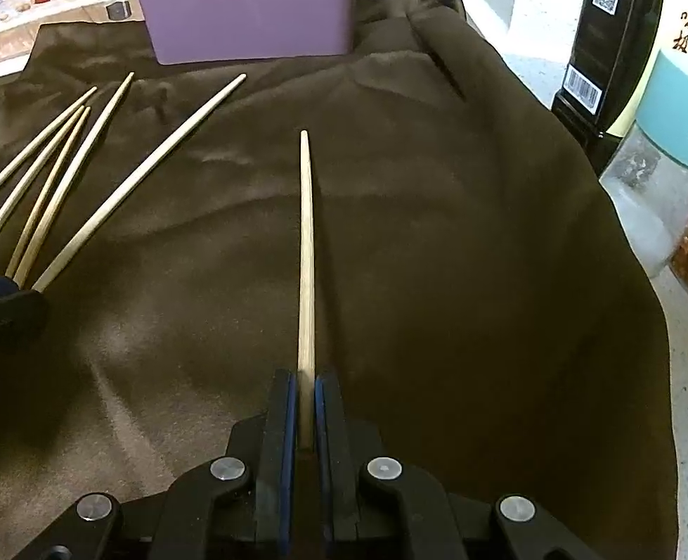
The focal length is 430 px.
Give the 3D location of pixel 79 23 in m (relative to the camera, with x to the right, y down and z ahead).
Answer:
(-0.308, -0.307, 0.378)

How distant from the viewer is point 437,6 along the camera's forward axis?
0.313 m

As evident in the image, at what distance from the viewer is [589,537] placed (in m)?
0.107

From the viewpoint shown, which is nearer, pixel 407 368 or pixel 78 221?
pixel 407 368

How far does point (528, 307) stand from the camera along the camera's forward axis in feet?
0.582

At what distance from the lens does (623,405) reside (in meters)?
0.127

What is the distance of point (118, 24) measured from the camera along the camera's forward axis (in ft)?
1.274

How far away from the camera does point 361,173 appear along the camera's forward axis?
23.6 cm

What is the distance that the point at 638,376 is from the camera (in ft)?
0.426

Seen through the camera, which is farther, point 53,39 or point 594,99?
point 53,39

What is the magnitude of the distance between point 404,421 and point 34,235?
0.218 meters

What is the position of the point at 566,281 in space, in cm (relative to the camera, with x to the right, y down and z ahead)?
(9.6, 0.1, 17.0)

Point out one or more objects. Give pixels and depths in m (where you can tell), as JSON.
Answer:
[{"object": "dark sauce bottle", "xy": [639, 5]}, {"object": "single chopstick", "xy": [307, 245], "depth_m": 0.184}, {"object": "blue-capped shaker", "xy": [674, 133]}]

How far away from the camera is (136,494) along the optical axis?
0.423 feet

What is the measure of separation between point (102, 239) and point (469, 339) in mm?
187

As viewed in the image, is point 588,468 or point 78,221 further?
point 78,221

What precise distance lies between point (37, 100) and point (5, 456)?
315 millimetres

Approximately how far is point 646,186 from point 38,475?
0.299m
